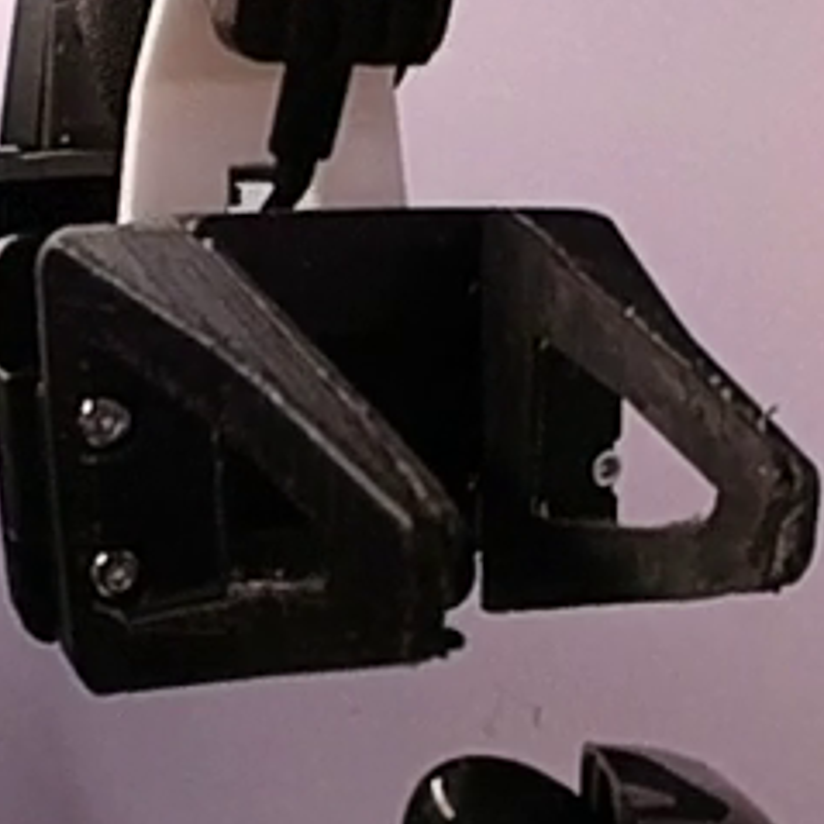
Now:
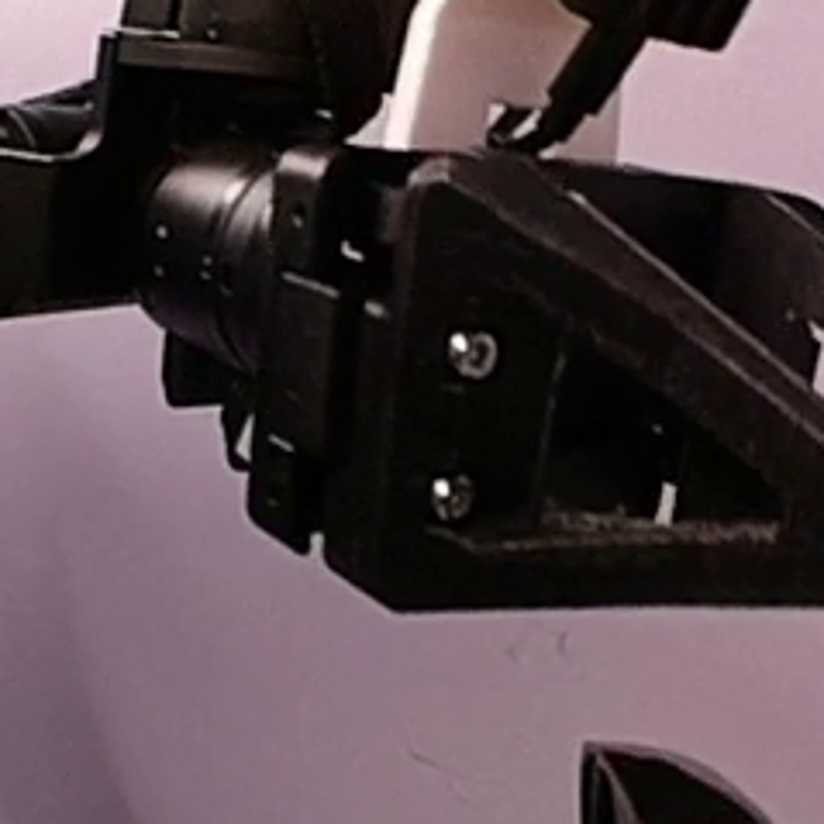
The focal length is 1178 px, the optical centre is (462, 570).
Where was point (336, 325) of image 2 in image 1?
moved
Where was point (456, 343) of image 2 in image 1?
moved
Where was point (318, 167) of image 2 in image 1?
moved
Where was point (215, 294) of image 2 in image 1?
moved
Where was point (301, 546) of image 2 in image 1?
moved
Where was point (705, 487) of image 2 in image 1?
moved
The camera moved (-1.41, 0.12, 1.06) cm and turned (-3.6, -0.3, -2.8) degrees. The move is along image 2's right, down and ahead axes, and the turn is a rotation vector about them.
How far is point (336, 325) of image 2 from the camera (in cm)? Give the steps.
Same point in image 1: it moved, so can't triangulate
Depth by eye ≈ 16.5 cm
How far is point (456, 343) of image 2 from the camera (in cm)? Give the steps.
Same point in image 1: it moved, so can't triangulate
Depth by eye ≈ 15.6 cm
